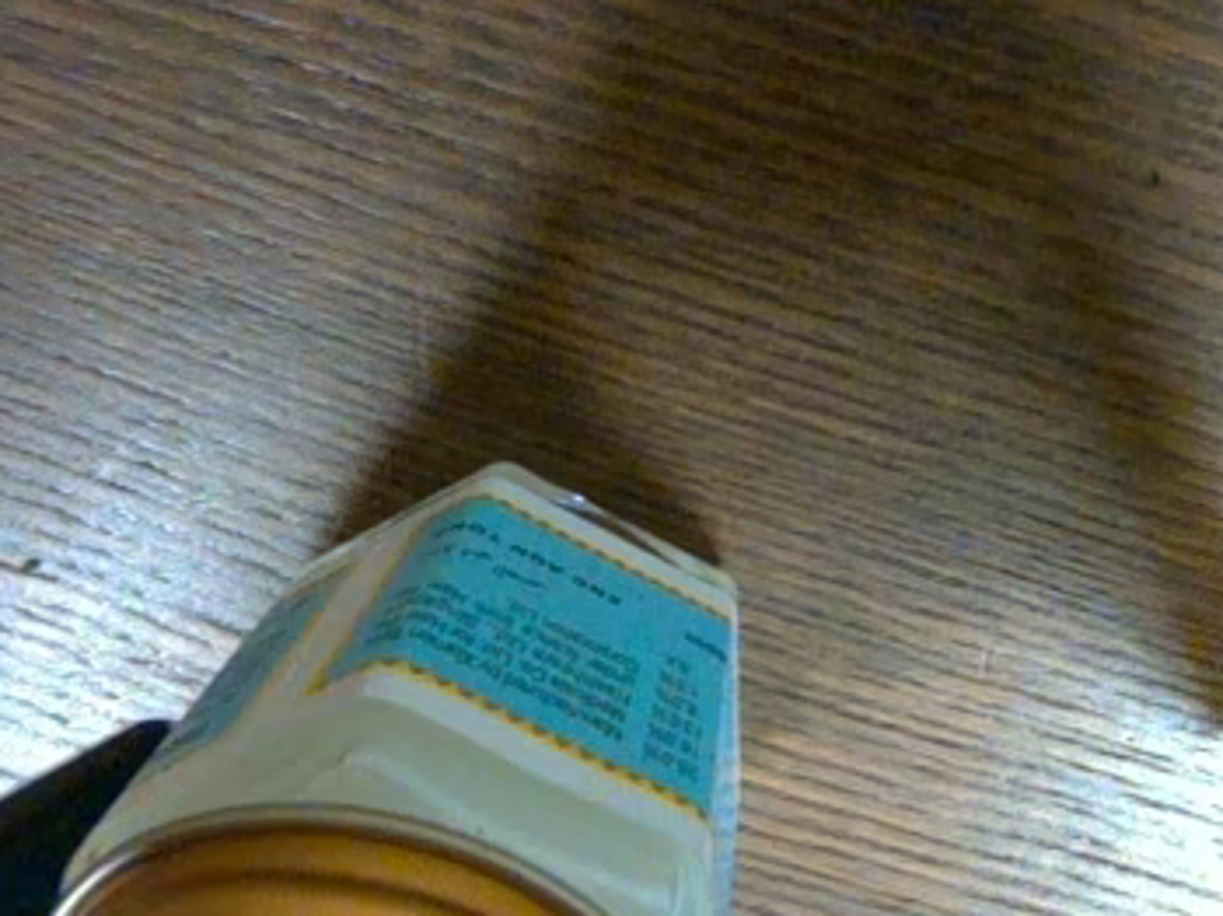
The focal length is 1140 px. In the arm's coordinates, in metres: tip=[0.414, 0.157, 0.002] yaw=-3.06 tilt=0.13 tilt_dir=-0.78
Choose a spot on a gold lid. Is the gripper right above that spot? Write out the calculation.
Gold lid: pixel (291, 914)
Spot straight below the gripper: (749, 697)
Gap right in the image ≈ -0.019 m
Gap up in the image ≈ 0.020 m (measured parallel to the ground, though from here the point appears below the landing spot)
Image right, in the arm's axes = (cos(yaw), sin(yaw)) = (cos(-3.06), sin(-3.06)) = (-0.997, -0.082)
Image up, in the arm's axes = (-sin(yaw), cos(yaw)) = (0.082, -0.997)
Move = gap right * image right + gap up * image up = -0.019 * (-0.997, -0.082) + 0.020 * (0.082, -0.997) = (0.021, -0.018) m
New position = tip + move = (0.414, 0.157) + (0.021, -0.018) = (0.435, 0.139) m
Distance to move = sqrt(0.021^2 + (-0.018)^2) = 0.028 m
Lined up (within 0.02 m)? 0.028 >= 0.02, so no
